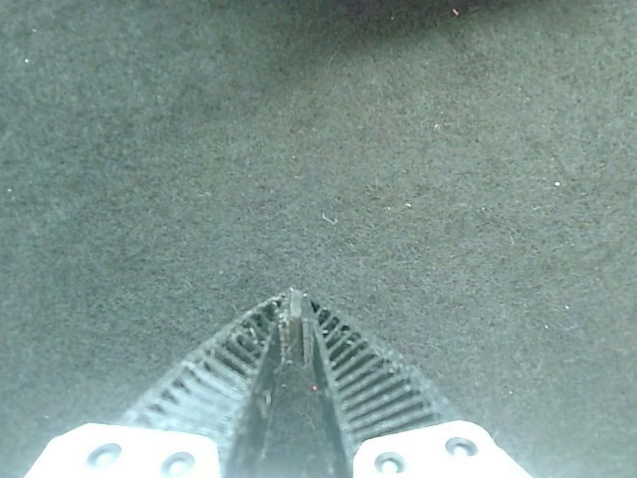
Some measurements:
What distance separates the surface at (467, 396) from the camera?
14.4 centimetres
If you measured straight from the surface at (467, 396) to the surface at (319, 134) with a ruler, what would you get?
9.8 centimetres
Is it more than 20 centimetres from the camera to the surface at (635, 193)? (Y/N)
N
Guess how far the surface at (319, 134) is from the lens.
15.4 centimetres
